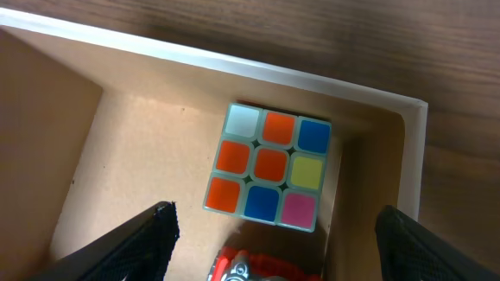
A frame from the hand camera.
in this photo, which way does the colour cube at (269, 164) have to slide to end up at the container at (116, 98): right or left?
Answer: left
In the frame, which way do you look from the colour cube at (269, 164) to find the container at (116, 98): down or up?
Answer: up
